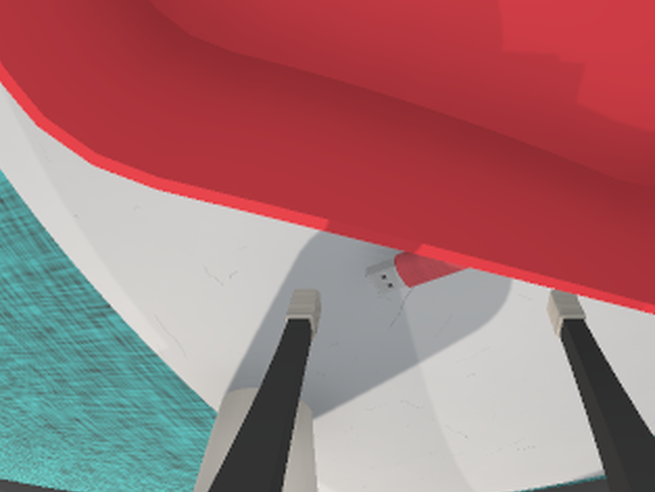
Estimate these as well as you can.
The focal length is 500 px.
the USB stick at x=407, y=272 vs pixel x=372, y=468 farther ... Pixel x=372, y=468.
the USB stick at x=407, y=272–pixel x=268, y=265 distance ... 2.1 in.
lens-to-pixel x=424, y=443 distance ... 11.9 in.
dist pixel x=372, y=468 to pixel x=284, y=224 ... 9.4 in.
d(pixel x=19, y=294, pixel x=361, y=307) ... 6.8 in.
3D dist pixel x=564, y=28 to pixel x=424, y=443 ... 10.5 in.
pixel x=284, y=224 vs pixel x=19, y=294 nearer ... Pixel x=284, y=224.
